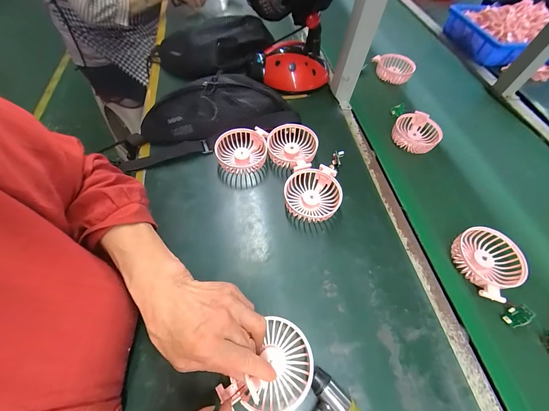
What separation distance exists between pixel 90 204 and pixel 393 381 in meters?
0.409

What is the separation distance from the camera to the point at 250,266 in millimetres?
349

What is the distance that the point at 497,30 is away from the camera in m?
0.645

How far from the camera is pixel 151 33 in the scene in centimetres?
79.4

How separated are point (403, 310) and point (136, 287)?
0.326 metres

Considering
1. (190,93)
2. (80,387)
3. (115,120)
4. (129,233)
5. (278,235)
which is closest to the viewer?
(80,387)

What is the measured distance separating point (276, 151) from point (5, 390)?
1.341ft

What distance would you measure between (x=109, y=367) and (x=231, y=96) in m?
0.428

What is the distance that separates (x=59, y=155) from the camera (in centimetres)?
26.2

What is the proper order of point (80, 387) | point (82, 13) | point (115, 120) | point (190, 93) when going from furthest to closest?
point (115, 120)
point (82, 13)
point (190, 93)
point (80, 387)

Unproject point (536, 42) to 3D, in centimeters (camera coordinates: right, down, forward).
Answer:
(55.6, -34.7, 51.6)

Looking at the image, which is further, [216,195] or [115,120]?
[115,120]

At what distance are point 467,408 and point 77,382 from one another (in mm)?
392

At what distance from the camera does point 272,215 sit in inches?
15.55

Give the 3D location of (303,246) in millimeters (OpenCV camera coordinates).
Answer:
(44, 62, 368)

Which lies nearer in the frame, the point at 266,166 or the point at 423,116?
the point at 266,166

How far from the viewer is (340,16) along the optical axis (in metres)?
0.507

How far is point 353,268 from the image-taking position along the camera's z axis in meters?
0.353

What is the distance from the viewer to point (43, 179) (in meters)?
0.235

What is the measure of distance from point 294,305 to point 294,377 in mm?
78

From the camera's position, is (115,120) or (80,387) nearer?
(80,387)

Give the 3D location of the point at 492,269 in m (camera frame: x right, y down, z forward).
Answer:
(0.318, 0.093, 0.355)

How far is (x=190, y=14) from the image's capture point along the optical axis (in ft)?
2.263
